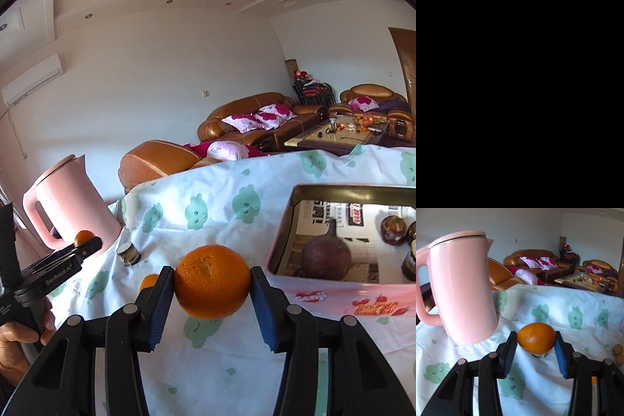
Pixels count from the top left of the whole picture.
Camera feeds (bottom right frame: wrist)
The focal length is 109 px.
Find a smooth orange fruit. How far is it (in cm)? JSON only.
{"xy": [536, 340], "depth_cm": 9.9}
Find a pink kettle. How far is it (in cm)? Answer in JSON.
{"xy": [462, 292], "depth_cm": 14.8}
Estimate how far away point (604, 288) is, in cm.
161.5
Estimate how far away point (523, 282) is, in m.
1.100
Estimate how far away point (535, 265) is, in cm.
223.2
